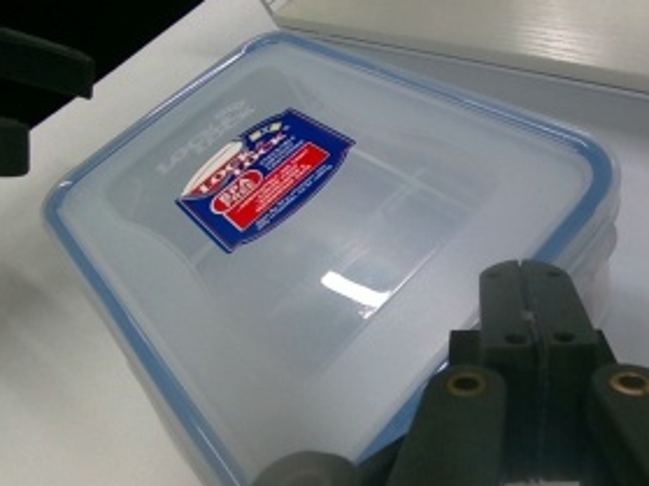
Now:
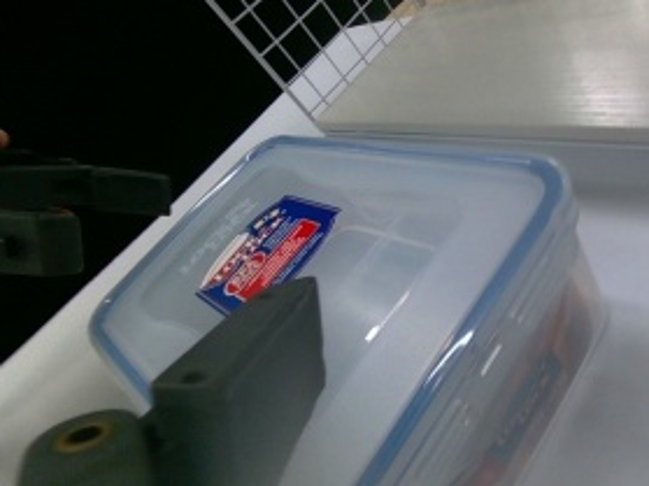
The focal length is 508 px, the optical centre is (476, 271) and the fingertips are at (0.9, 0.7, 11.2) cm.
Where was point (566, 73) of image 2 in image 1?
[541, 6]
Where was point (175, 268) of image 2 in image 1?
[150, 164]
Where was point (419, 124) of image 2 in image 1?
[386, 34]
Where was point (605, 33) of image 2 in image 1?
out of view
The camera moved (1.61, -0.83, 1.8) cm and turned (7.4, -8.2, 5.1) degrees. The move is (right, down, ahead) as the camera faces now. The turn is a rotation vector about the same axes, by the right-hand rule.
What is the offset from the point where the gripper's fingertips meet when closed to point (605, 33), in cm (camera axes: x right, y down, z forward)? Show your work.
Match in image 1: out of view, so can't triangulate
Depth ≈ 27.4 cm
Right of the camera ≈ 7.1 cm
Down from the camera ≈ -12.9 cm
Offset = (right, down, depth) - fingertips = (7.1, -12.9, 27.4) - (0.9, 0.7, 11.2) = (6.2, -13.6, 16.2) cm
Between the fingers? no
